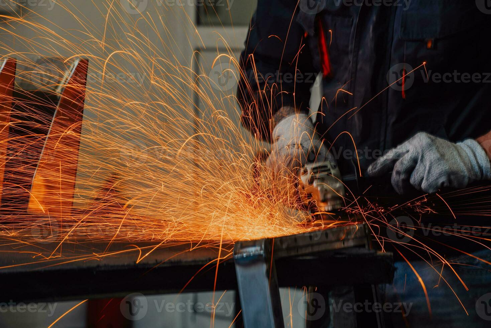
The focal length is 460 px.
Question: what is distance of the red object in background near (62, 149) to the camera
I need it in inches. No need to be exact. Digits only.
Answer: 43

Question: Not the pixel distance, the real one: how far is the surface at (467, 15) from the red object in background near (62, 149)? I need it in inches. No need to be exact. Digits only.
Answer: 38

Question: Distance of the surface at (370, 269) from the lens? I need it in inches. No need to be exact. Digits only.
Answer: 25

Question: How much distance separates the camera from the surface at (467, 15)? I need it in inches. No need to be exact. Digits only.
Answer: 39

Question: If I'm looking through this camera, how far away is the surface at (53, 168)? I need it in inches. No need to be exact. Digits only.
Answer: 43

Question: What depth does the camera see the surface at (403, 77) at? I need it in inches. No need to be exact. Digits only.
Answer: 40

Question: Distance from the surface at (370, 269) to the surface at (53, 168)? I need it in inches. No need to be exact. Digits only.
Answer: 31

